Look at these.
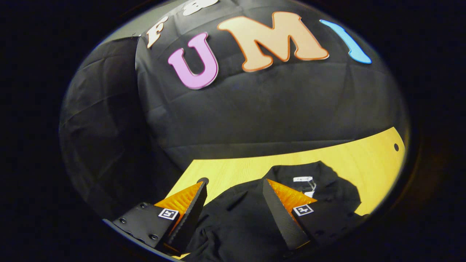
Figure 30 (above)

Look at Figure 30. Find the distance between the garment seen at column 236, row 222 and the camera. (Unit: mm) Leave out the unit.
223
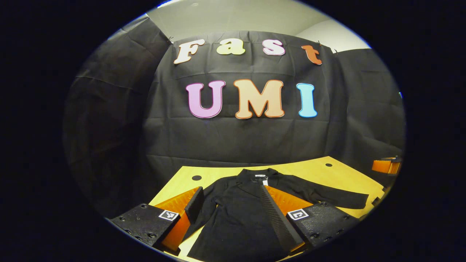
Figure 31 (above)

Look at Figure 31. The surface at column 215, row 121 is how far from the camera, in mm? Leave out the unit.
771
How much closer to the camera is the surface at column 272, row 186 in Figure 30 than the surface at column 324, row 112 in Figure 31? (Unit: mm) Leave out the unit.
497
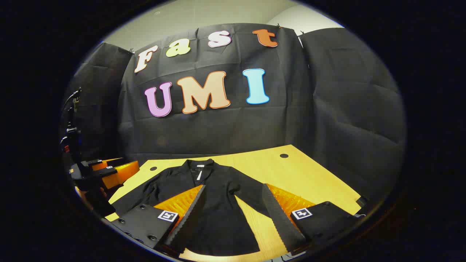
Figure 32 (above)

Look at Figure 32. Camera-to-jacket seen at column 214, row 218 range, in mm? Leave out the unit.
312
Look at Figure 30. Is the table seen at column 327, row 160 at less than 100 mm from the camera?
no
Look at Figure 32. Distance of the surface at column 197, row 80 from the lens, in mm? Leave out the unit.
739
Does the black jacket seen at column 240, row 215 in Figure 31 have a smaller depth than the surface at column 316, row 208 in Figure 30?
no
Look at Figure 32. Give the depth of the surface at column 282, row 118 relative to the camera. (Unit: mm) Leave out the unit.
821
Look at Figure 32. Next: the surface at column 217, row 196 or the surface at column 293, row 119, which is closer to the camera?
surface at column 217, row 196
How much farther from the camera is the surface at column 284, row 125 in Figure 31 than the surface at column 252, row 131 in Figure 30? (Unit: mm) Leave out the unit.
178
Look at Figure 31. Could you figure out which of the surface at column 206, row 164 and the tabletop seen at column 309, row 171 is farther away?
surface at column 206, row 164
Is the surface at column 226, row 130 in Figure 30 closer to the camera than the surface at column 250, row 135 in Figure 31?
yes
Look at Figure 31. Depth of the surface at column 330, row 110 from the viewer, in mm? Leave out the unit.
581
